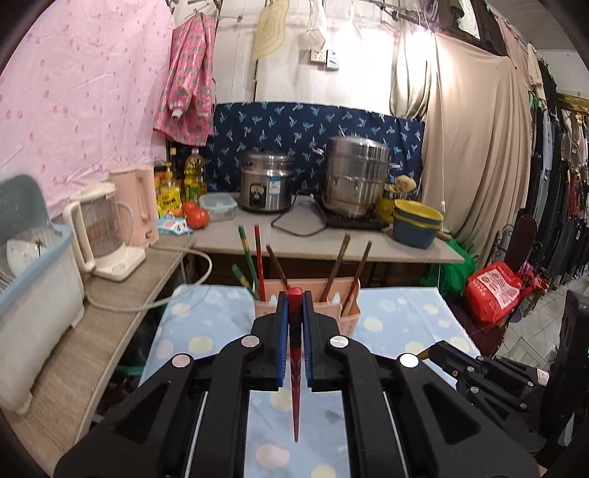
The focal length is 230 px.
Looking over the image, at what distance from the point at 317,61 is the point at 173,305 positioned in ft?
4.44

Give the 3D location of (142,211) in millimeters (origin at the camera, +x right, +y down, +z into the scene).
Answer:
(-435, -77, 540)

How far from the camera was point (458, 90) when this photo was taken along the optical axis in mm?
784

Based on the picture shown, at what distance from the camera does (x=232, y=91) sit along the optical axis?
3.477 ft

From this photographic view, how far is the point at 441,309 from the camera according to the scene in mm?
529

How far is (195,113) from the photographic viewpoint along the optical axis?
3.019ft

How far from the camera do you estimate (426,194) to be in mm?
1086

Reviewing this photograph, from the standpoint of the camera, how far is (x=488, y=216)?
1.00 m

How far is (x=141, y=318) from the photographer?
366 millimetres

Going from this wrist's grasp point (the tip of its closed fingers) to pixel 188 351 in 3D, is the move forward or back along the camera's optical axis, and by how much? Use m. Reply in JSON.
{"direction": "forward", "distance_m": 0.243}

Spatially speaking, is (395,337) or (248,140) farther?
(248,140)

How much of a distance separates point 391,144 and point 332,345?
1281 millimetres

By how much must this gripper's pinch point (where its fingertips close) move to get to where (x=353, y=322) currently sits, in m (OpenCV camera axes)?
(0.106, 0.116, 0.249)

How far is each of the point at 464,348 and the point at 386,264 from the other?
55.1 centimetres

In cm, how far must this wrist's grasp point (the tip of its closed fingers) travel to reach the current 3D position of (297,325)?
2.1

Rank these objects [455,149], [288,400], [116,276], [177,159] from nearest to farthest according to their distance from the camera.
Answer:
1. [288,400]
2. [116,276]
3. [455,149]
4. [177,159]

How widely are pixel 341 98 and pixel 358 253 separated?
3.077ft

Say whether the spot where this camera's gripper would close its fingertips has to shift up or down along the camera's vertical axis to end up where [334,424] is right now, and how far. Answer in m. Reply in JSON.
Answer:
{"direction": "down", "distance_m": 0.262}

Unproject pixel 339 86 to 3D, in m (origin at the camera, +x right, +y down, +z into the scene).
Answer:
(0.257, -0.883, 1.078)

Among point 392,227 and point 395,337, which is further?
point 392,227

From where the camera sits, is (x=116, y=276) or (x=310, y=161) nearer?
(x=116, y=276)

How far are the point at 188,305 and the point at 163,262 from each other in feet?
0.47

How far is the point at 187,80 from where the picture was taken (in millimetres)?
764

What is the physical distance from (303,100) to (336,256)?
93.3 cm

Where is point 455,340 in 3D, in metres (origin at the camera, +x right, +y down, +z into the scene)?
(0.398, 0.253, 0.414)

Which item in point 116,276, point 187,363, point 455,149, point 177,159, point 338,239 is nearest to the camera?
point 187,363

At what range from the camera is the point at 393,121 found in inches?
41.56
